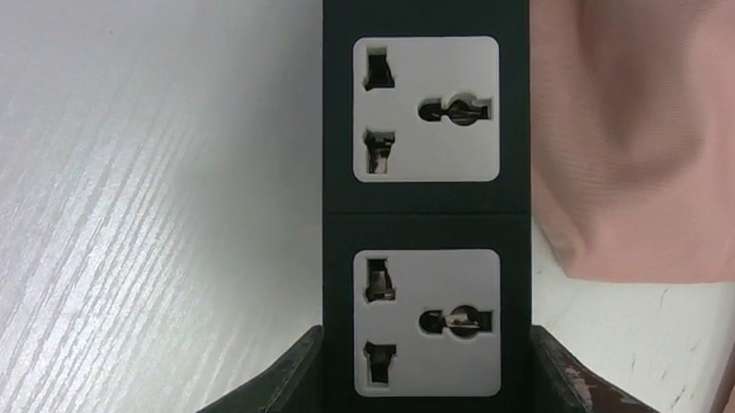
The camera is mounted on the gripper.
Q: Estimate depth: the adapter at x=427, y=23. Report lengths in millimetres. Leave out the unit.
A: 120
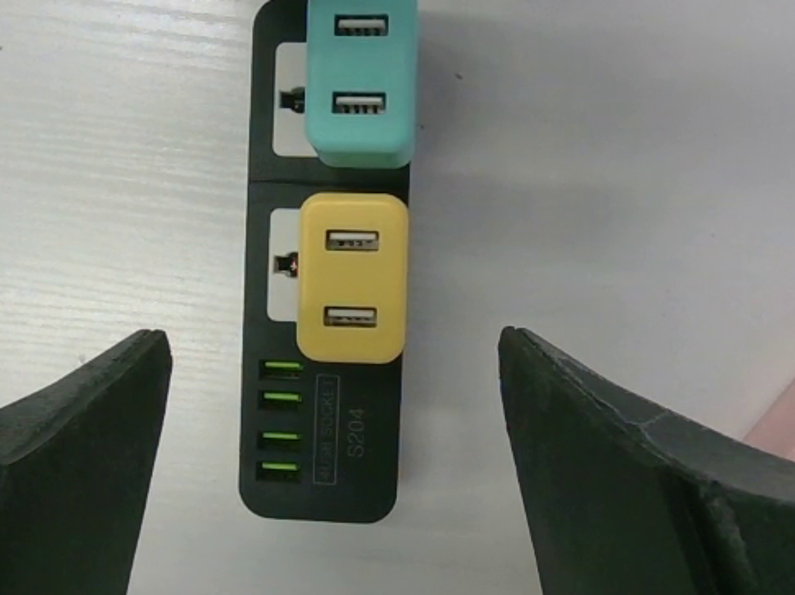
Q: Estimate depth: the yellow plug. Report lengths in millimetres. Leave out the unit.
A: 166
